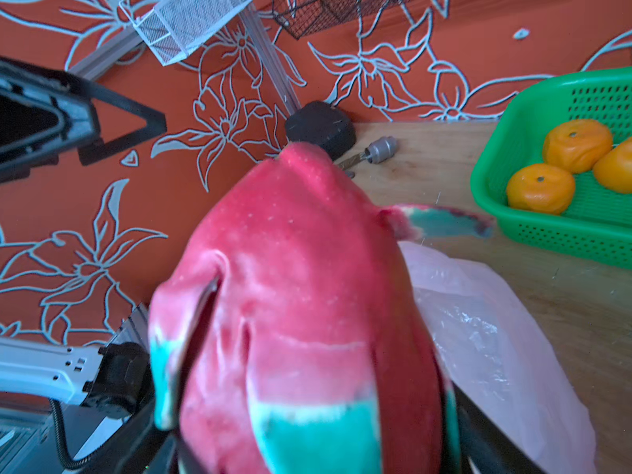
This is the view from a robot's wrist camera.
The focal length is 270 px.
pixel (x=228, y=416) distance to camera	6 cm
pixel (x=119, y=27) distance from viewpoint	55 cm
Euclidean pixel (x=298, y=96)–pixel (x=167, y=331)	94 cm
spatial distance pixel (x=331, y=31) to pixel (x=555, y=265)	64 cm
